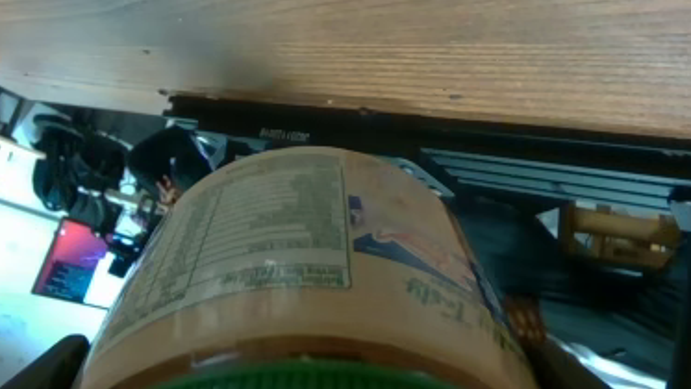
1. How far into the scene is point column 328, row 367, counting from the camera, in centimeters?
~6.8cm.
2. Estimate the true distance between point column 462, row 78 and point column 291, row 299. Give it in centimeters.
~22.0cm.
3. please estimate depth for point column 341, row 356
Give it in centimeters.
~6.9cm.
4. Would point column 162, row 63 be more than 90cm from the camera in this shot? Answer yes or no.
No.
